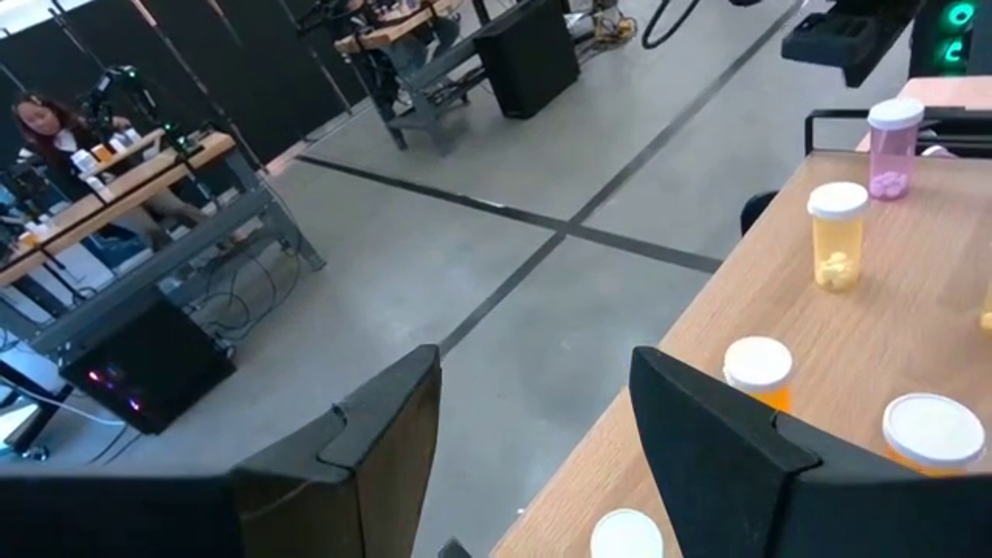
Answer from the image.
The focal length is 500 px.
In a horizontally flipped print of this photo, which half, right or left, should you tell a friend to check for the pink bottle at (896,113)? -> left
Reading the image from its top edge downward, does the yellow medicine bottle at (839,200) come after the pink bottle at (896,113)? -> yes
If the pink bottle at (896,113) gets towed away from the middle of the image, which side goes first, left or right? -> right
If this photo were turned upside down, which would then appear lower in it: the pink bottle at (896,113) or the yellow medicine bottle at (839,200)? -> the pink bottle
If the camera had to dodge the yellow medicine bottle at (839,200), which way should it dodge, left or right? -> left
